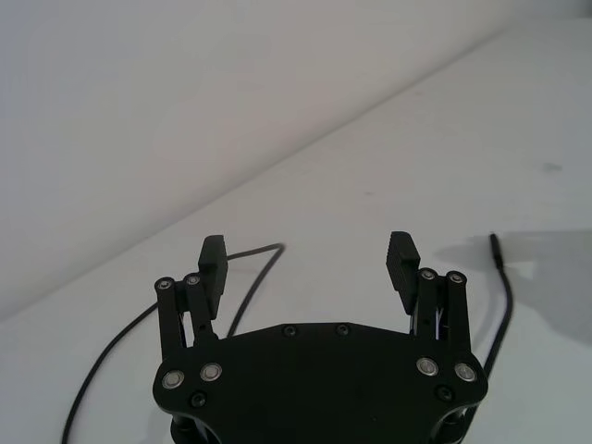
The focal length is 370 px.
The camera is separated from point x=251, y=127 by 19.6 inches.
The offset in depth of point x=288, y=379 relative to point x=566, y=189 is -10.1 inches.
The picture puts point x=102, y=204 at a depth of 16.7 inches.
